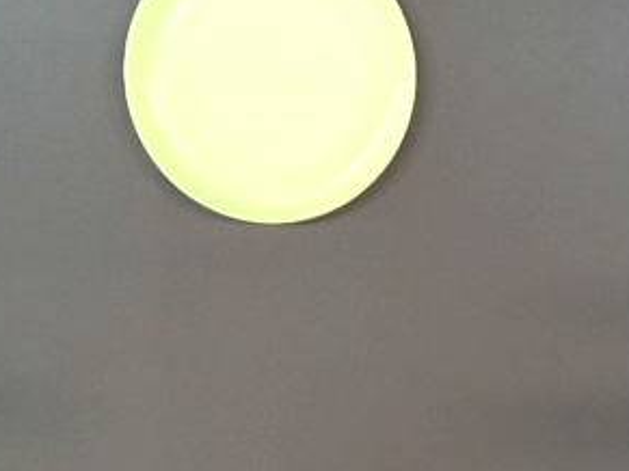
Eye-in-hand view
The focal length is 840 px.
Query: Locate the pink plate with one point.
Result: I don't see the pink plate anywhere in the frame.
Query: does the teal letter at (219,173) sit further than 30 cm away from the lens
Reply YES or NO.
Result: This photo doesn't show any teal letter.
Query: Distance of the yellow plate at (271,74) from the lens?
Result: Somewhere near 55.8 cm.
Query: Calculate the distance from point (349,275) to point (191,59).
Result: Around 17.6 cm.
Query: Could you estimate how far point (338,400) is from the camera?
Result: That's 59.1 cm.
